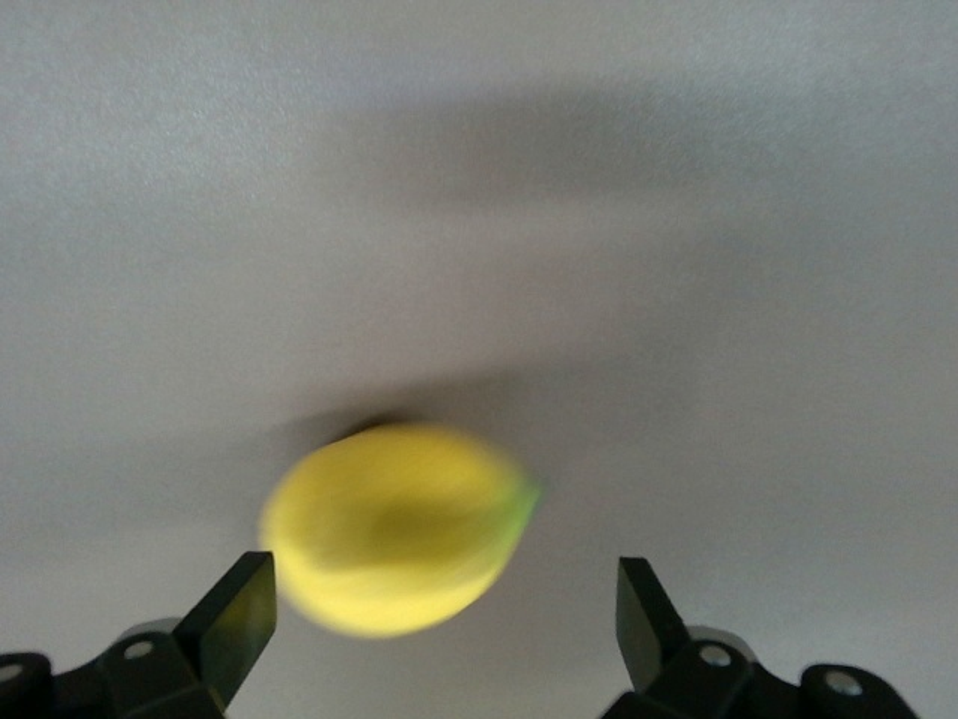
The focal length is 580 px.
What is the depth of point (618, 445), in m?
0.23
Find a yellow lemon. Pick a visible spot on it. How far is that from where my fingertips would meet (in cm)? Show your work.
Where the fingertips would meet: pixel (447, 585), depth ≈ 16.4 cm
Yellow lemon: pixel (400, 520), depth ≈ 17.6 cm
Forward = object depth − fingertip depth = 17.6 − 16.4 = 1.2 cm
Right of the fingertips ≈ -1.5 cm
Down from the fingertips ≈ -1.5 cm
Distance = √(forward² + right² + down²) = √(1.2² + (-1.5)² + (-1.5)²) = 2.4 cm
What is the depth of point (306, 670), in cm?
25.4
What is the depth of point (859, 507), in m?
0.25
